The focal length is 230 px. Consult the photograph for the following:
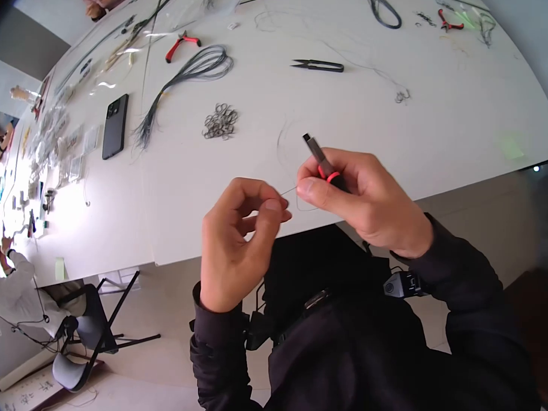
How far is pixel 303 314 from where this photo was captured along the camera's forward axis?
0.42 meters

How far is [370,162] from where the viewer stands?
0.592 feet

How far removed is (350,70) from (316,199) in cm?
32.2

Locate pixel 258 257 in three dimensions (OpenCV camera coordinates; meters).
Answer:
(-0.013, 0.044, 0.191)

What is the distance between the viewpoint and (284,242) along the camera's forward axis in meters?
0.51

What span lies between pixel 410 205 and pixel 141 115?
0.53 m

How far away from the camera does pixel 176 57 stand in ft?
1.42

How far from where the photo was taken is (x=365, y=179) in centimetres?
17.9

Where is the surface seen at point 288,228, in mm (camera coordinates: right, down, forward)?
(22, 35, 351)

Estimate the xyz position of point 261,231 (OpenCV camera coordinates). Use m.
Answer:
(-0.011, 0.022, 0.195)

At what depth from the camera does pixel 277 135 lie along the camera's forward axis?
36.7 centimetres

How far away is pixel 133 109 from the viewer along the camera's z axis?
0.44m

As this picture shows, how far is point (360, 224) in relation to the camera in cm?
16.6

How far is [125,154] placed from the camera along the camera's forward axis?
1.405 feet

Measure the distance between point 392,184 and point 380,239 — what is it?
0.05 meters

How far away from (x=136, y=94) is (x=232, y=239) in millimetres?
499
